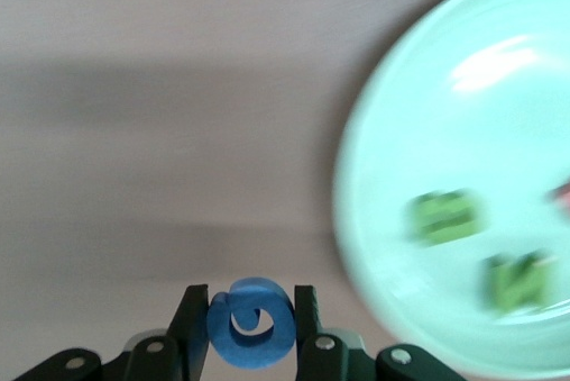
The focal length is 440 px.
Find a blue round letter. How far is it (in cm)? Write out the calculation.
Pixel: (249, 325)
Edge pixels: (251, 278), (251, 369)
Span in pixels = 369 − 278 = 91 px
True span ≈ 3.1 cm
Depth = focal length × true span ÷ span in pixels = 440 × 3.1 ÷ 91 = 15.0 cm
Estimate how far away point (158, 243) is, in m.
0.225
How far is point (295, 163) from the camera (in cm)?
21.5
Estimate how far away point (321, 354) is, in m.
0.111
